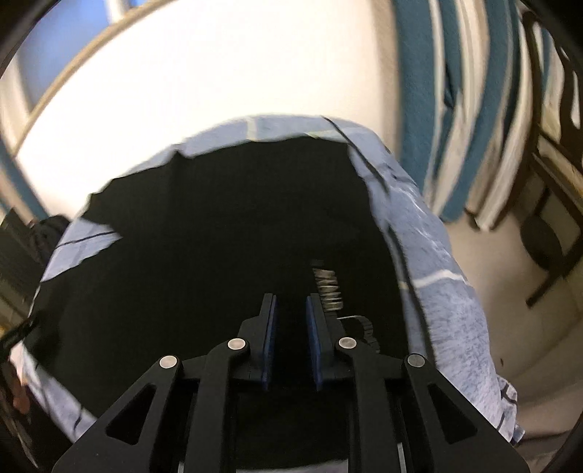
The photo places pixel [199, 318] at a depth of 15.7 cm.
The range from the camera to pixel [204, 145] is 39.4 cm.
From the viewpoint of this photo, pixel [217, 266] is 18.3 cm away.
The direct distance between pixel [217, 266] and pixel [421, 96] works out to 51.5 cm.
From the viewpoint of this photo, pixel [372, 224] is 18.8 cm away.
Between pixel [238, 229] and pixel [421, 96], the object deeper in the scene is pixel [421, 96].
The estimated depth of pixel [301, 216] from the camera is 20.1 cm.
